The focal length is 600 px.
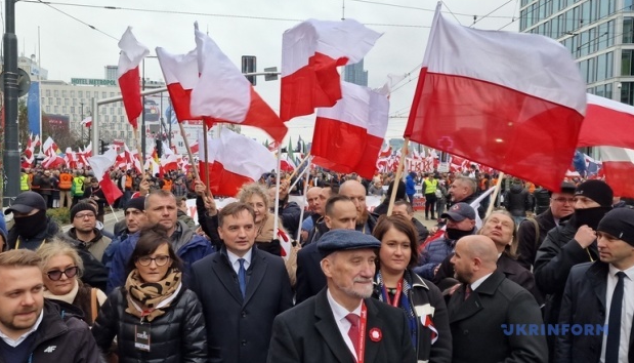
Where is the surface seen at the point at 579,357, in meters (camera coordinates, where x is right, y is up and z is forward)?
(1.71, -1.14, 3.91)

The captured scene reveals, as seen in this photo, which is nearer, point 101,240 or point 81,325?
point 81,325

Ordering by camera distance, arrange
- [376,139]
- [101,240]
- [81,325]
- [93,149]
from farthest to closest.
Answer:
1. [93,149]
2. [376,139]
3. [101,240]
4. [81,325]

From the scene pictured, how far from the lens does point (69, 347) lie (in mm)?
3102

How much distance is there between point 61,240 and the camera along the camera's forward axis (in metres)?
4.70

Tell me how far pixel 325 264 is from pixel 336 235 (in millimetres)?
155

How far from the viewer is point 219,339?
3968mm

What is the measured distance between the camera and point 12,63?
1127 cm

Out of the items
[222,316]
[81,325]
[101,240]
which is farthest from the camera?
[101,240]

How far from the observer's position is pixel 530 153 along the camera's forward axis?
4830mm

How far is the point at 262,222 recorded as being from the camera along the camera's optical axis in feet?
18.1

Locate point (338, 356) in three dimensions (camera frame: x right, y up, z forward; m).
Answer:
(0.10, -0.79, 2.72)

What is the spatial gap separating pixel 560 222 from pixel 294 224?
352cm

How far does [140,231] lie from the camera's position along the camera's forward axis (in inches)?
185

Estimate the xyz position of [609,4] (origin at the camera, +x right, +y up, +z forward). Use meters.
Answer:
(25.32, 15.27, 51.90)

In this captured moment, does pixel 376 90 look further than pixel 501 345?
Yes

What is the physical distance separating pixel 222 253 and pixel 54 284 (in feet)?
3.56

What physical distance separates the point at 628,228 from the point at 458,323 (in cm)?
121

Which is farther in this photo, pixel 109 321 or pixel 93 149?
pixel 93 149

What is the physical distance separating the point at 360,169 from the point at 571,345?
124 inches

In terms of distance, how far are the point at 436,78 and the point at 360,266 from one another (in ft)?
8.35

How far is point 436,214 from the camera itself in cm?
2393

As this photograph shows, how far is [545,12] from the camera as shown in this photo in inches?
2636
